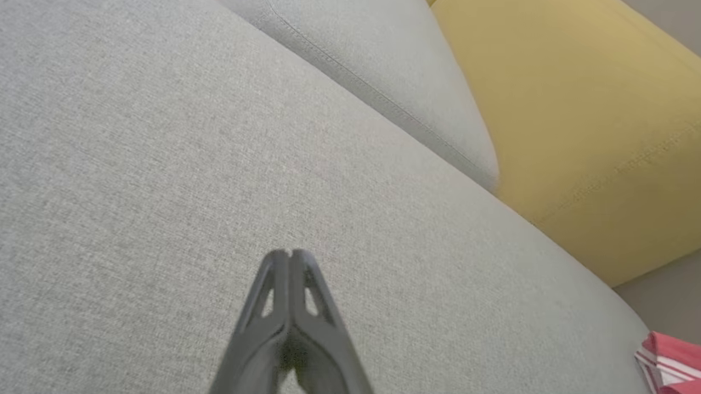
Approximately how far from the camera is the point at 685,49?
0.808 m

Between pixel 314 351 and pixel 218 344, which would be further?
pixel 218 344

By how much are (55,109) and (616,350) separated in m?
0.578

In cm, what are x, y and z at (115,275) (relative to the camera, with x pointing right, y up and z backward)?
(-10.0, -3.3, -16.3)

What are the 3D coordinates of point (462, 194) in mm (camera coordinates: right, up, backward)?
(120, 2, -479)

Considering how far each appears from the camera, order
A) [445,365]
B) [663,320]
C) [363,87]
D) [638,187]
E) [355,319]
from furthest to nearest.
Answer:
[663,320] → [638,187] → [363,87] → [445,365] → [355,319]

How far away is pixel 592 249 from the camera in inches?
32.16

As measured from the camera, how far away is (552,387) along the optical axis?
0.341m

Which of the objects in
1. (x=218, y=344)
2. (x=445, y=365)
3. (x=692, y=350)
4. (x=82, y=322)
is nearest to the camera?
(x=82, y=322)

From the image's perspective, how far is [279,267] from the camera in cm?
9.4

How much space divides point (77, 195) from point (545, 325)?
1.280ft

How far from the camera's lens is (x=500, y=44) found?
3.702 ft

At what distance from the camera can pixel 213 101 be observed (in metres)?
0.276

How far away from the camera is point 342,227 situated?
0.283 meters

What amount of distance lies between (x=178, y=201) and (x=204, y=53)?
15.3 centimetres

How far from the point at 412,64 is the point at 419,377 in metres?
0.595

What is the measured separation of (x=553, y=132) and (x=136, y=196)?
81.9 centimetres

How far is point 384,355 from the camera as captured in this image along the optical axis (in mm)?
240

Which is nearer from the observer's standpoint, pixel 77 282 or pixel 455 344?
pixel 77 282

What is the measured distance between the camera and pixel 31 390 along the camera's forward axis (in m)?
0.123

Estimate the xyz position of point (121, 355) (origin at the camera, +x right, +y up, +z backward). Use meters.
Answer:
(-0.090, -0.063, -0.149)

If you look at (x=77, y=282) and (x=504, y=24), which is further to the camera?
(x=504, y=24)

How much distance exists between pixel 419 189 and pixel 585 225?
51.9cm
